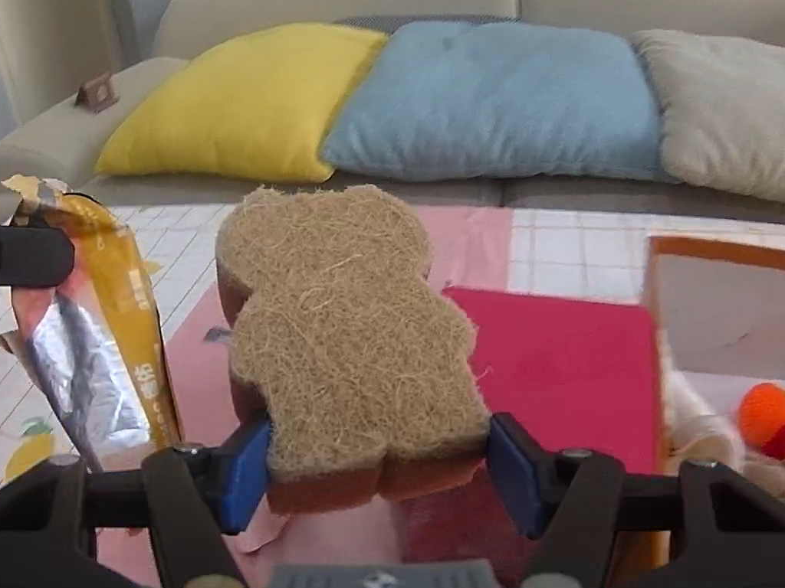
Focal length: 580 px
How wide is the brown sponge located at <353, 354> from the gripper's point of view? My estimate is 63 millimetres.
